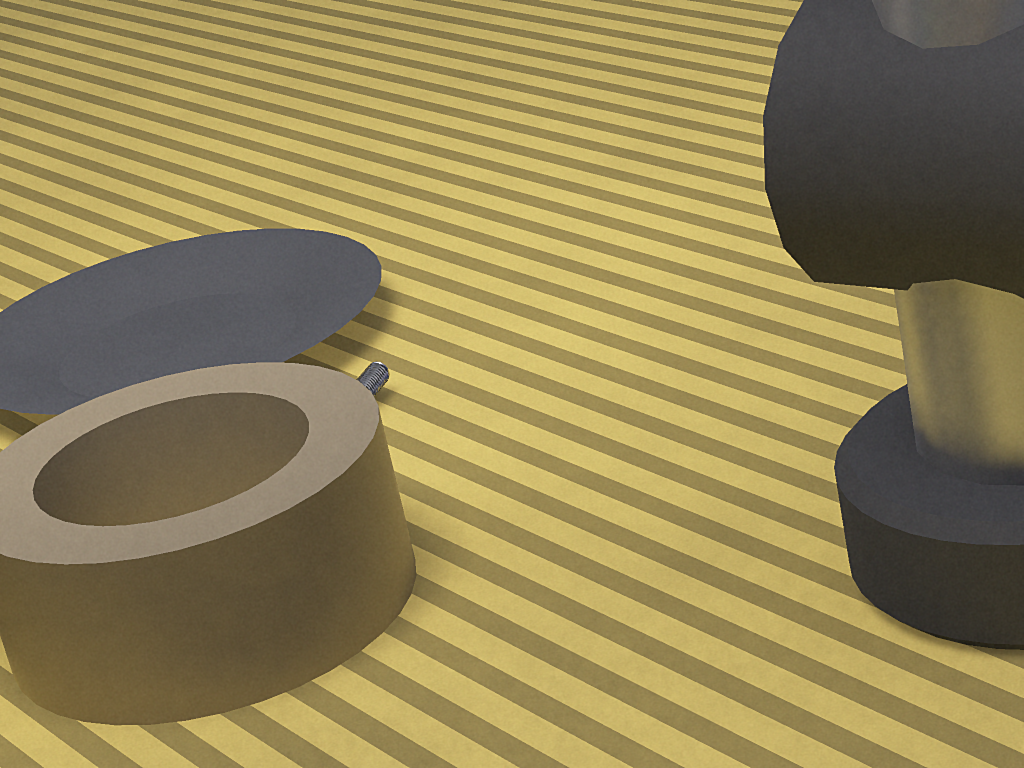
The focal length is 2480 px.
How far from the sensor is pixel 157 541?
62.0 cm

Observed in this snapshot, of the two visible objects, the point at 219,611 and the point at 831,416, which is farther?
the point at 831,416

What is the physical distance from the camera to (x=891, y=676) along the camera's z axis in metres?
0.588

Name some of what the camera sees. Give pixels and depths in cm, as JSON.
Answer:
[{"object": "plate", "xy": [180, 313], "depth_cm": 88.5}]

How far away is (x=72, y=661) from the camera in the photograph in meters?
0.634

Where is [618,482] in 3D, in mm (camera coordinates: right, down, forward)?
(30, 28, 707)

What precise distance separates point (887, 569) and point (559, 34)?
0.567 metres

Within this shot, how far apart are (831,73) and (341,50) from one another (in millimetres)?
627

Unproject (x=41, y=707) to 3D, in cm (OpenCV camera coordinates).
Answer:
(-12.4, 8.5, 65.4)

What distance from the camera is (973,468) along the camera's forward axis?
1.938ft

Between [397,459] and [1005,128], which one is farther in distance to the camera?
[397,459]

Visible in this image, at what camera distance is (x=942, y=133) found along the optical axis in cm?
54.7

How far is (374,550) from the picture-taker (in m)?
0.650

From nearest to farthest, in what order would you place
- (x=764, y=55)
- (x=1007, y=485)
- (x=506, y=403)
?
(x=1007, y=485) → (x=506, y=403) → (x=764, y=55)

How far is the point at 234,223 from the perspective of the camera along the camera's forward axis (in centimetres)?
97.4

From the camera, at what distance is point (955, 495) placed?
58.9 centimetres

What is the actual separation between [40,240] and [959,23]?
0.539 m

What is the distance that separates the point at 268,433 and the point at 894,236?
0.210m
